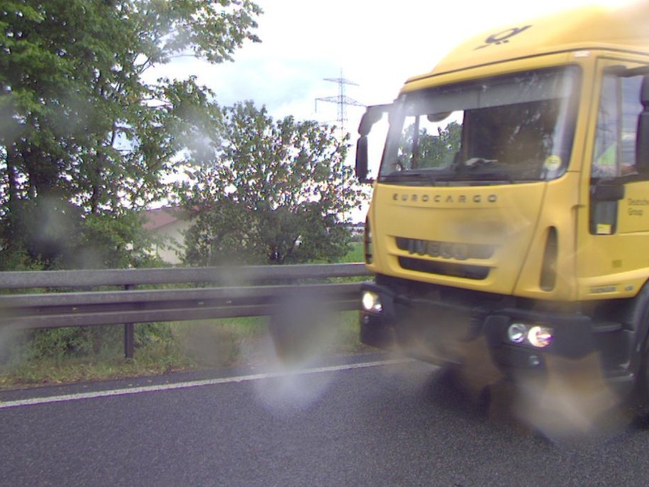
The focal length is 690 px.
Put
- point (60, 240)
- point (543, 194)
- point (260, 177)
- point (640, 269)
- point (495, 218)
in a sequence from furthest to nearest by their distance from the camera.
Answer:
point (260, 177) > point (60, 240) > point (495, 218) > point (543, 194) > point (640, 269)

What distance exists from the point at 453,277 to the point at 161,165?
6.24 metres

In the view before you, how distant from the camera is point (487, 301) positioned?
20.7 ft

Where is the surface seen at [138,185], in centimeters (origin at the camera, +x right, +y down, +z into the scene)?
(-315, -93, 1142)

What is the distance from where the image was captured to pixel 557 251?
5746 millimetres

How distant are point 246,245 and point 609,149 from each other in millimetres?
24431

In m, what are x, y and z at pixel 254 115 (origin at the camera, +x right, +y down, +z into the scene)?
(-3.22, -5.55, 30.91)

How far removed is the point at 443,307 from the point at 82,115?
19.6ft

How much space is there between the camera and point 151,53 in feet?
35.9

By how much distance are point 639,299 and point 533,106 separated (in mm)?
1820

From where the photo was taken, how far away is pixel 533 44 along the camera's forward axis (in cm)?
692

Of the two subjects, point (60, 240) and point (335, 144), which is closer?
point (60, 240)

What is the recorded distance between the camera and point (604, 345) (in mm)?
5471

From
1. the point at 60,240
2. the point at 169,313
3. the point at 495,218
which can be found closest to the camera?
the point at 495,218

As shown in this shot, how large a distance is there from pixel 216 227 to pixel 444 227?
24.7 metres

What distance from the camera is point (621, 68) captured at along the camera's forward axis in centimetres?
567

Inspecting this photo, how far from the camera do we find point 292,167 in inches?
1205

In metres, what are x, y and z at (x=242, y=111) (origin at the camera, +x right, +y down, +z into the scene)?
(-3.83, -5.84, 31.31)

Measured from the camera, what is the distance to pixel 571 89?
6077 millimetres

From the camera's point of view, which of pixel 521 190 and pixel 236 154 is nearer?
pixel 521 190

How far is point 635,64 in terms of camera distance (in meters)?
5.60

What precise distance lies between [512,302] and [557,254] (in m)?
0.53

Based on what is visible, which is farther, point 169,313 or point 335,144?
point 335,144
